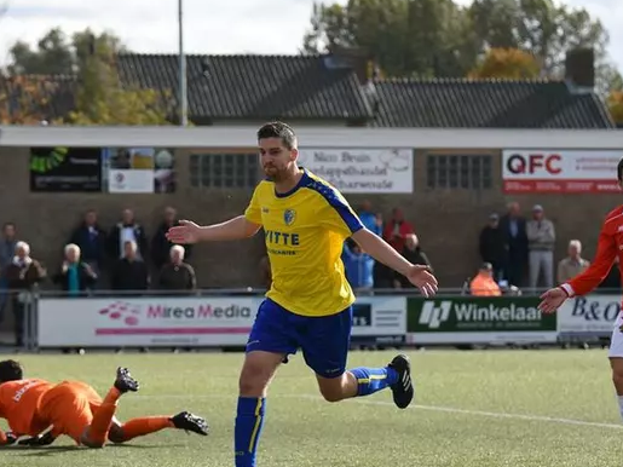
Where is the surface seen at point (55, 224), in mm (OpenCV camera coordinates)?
(-5287, -187, 36942)

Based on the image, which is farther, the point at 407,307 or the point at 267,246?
the point at 407,307

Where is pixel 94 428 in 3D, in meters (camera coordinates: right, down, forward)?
(-1.54, 1.39, 12.74)

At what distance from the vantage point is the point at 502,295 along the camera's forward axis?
98.3 ft

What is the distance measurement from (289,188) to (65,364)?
51.8 feet

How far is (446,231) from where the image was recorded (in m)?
39.1

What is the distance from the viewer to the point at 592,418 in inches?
607

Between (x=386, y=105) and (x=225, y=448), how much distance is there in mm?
67538

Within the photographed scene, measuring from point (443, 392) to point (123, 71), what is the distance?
5837 cm

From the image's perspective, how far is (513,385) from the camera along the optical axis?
20.3 meters

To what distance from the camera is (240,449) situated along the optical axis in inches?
368

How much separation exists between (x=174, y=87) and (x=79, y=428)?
63.0 m

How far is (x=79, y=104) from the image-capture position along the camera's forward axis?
65.6 m

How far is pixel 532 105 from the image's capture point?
78680mm

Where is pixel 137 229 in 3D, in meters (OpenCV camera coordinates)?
(-3.23, -0.08, 33.20)

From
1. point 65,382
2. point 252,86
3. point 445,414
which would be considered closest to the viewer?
point 65,382

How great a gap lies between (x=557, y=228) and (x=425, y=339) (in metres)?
10.1

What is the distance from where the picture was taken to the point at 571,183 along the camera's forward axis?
3882 centimetres

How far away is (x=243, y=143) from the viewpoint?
3810 centimetres

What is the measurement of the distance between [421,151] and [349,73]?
37.3 m

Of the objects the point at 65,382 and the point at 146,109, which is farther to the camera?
the point at 146,109

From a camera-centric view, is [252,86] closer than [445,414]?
No

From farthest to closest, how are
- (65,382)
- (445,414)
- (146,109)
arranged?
1. (146,109)
2. (445,414)
3. (65,382)
